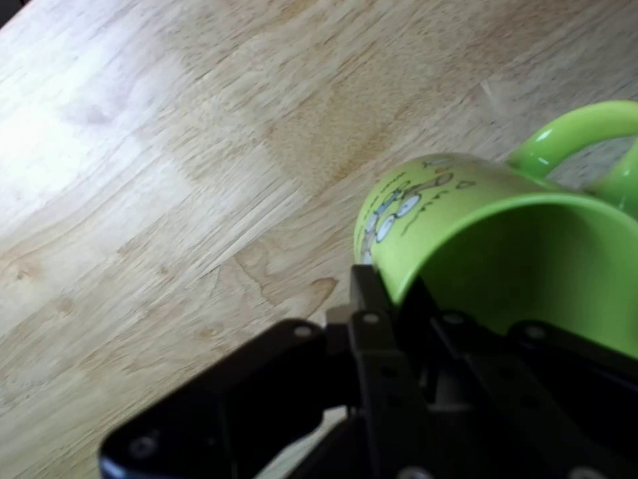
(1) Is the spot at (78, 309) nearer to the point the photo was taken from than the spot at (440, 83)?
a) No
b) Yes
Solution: a)
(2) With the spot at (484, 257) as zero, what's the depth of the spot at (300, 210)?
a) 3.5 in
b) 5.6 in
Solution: a)
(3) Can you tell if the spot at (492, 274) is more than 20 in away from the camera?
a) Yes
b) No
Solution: b)
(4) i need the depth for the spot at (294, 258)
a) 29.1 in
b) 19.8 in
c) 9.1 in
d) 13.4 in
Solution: d)
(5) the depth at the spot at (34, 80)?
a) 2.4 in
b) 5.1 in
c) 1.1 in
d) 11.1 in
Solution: d)
